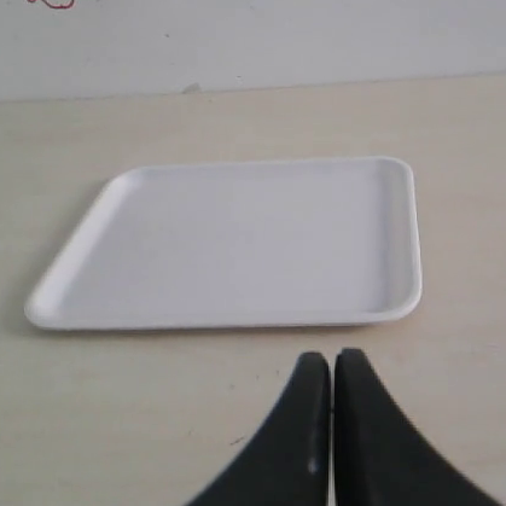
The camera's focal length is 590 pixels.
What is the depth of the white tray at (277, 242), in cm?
43.6
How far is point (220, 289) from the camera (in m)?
0.404
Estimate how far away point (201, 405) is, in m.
0.330
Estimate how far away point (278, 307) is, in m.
0.385
